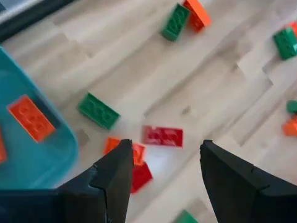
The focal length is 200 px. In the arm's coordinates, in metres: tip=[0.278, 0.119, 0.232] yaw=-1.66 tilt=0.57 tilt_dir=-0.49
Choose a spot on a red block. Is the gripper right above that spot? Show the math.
Red block: at (162, 135)
Going straight down, the gripper lands at: (121, 148)
Error right in the picture ≈ 0.065 m
Error up in the picture ≈ 0.021 m
Picture right, in the arm's axes = (cos(yaw), sin(yaw)) = (cos(-1.66), sin(-1.66)) = (-0.089, -0.996)
Picture up, in the arm's axes = (-sin(yaw), cos(yaw)) = (0.996, -0.089)
Move = error right * picture right + error up * picture up = 0.065 * (-0.089, -0.996) + 0.021 * (0.996, -0.089) = (0.015, -0.067) m
New position = tip + move = (0.278, 0.119) + (0.015, -0.067) = (0.293, 0.052) m
Distance to move = sqrt(0.015^2 + (-0.067)^2) = 0.069 m
Lined up (within 0.02 m)? 0.069 >= 0.02, so no
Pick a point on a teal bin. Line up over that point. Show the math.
Teal bin: at (5, 80)
Going straight down, the gripper lands at: (121, 148)
Error right in the picture ≈ -0.182 m
Error up in the picture ≈ 0.103 m
Picture right, in the arm's axes = (cos(yaw), sin(yaw)) = (cos(-1.66), sin(-1.66)) = (-0.089, -0.996)
Picture up, in the arm's axes = (-sin(yaw), cos(yaw)) = (0.996, -0.089)
Move = error right * picture right + error up * picture up = -0.182 * (-0.089, -0.996) + 0.103 * (0.996, -0.089) = (0.119, 0.172) m
New position = tip + move = (0.278, 0.119) + (0.119, 0.172) = (0.397, 0.291) m
Distance to move = sqrt(0.119^2 + 0.172^2) = 0.209 m
Already lined up (within 0.02 m)? 0.209 >= 0.02, so no
